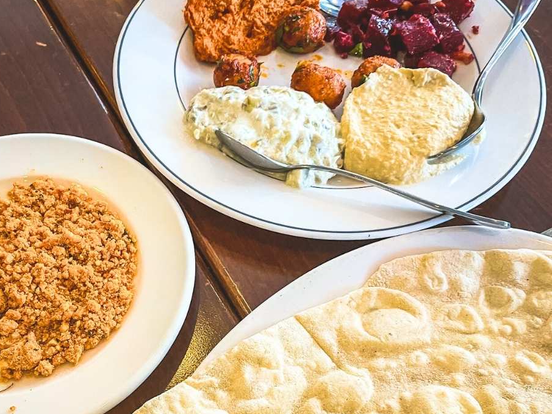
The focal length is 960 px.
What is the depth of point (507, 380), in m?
0.47
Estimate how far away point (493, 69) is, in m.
0.63
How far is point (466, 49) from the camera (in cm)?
64.2
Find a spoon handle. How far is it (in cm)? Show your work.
Position in the image: (418, 200)
Edges: (318, 165), (510, 225)
Apparent size = sqrt((510 - 318)^2 + (225 - 165)^2) = 201 px
True size: about 11.3 cm
Depth = focal length * true size / apparent size = 960 * 11.3 / 201 = 54.0 cm
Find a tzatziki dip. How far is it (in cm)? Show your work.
Position in the image: (271, 127)
Edges: (191, 101), (341, 149)
Apparent size = sqrt((341 - 191)^2 + (149 - 101)^2) = 157 px
True size: about 9.4 cm
Depth = focal length * true size / apparent size = 960 * 9.4 / 157 = 57.5 cm
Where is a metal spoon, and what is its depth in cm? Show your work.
Position in the image: (284, 167)
Edges: (221, 143), (509, 225)
Apparent size = sqrt((509 - 221)^2 + (225 - 143)^2) = 299 px
True size: about 17.5 cm
Depth = focal length * true size / apparent size = 960 * 17.5 / 299 = 56.2 cm
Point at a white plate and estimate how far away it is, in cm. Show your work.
Position in the image: (319, 210)
Edges: (118, 92), (542, 122)
Apparent size = sqrt((542 - 118)^2 + (122 - 92)^2) = 425 px
True size: about 26.3 cm
Depth = focal length * true size / apparent size = 960 * 26.3 / 425 = 59.4 cm
